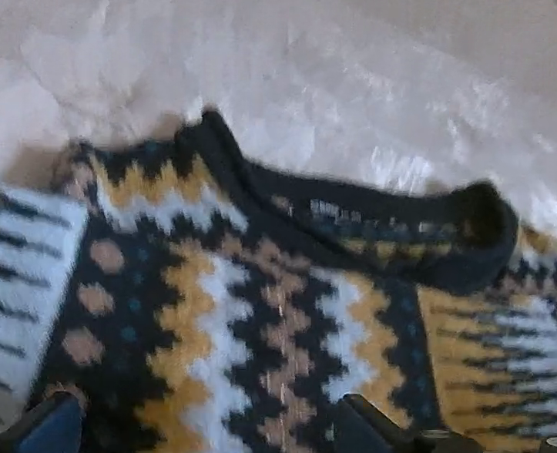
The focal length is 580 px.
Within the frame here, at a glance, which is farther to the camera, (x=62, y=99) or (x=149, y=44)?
(x=149, y=44)

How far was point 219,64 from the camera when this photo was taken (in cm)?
33.8

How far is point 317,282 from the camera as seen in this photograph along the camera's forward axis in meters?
0.206

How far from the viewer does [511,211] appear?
30.4 cm

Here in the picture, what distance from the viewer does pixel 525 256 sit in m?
0.278

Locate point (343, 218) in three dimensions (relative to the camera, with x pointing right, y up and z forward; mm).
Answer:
(30, 4, 259)

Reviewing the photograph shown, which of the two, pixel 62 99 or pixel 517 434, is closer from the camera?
pixel 517 434

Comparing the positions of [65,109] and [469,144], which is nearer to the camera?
[65,109]

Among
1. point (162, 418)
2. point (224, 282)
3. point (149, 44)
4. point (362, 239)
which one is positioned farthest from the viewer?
point (149, 44)

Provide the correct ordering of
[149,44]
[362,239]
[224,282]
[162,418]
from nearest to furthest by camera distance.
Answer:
[162,418]
[224,282]
[362,239]
[149,44]

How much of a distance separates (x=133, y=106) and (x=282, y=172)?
81 millimetres

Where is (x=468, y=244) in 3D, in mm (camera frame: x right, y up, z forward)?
(96, -8, 277)

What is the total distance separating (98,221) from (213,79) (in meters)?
0.150

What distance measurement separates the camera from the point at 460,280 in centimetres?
24.6

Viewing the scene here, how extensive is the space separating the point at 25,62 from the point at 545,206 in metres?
0.329

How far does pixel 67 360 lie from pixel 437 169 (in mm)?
244

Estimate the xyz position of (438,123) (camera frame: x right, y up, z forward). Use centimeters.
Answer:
(11.3, 7.3, 38.8)

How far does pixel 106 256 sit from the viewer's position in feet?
0.606

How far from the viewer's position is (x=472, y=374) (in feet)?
0.654

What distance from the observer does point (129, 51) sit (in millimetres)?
317

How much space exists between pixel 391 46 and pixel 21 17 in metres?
0.316

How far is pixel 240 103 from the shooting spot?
0.305 meters
